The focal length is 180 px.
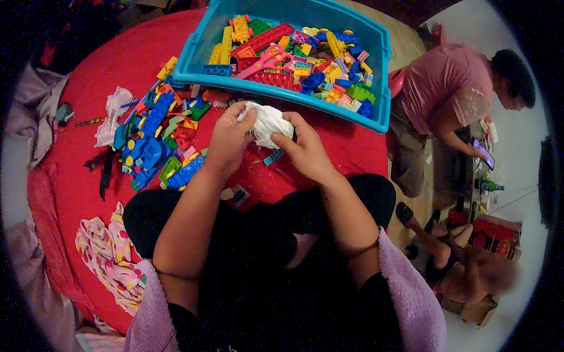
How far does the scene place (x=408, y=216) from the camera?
3.846ft

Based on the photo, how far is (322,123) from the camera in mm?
438

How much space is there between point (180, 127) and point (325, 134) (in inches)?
13.76

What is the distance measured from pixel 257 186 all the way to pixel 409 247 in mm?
1526

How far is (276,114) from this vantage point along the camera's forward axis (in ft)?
0.813

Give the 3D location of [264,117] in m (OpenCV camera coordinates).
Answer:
(-0.018, -0.094, 0.250)

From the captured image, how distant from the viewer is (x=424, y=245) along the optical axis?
1.116 metres

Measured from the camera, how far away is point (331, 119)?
438mm

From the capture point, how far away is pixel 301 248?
15.88 inches

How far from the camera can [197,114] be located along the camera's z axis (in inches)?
14.11

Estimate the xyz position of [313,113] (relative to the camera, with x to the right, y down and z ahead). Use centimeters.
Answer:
(9.3, -18.0, 43.8)

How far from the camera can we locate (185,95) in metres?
0.340

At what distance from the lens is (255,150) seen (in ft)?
1.330

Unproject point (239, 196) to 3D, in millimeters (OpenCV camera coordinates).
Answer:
(-91, 30, 424)
